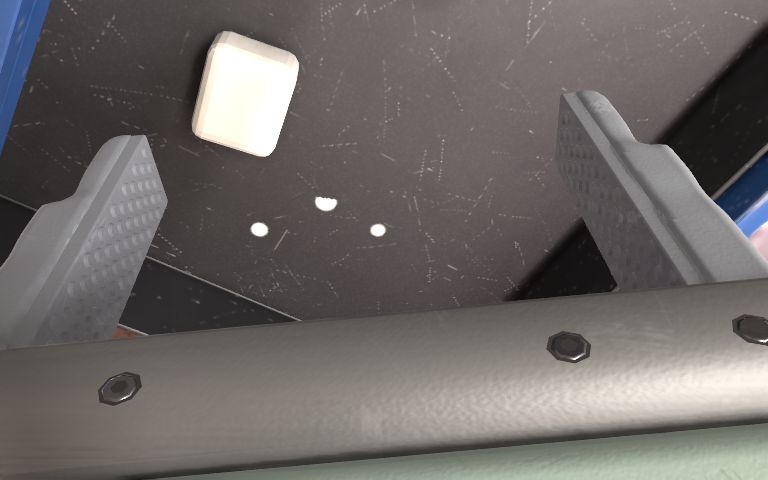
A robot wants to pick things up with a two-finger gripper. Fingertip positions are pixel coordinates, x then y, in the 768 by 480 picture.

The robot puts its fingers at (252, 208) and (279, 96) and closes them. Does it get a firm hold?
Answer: No

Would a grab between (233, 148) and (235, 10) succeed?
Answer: Yes

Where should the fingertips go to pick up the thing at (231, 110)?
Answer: [[187, 67], [306, 106]]

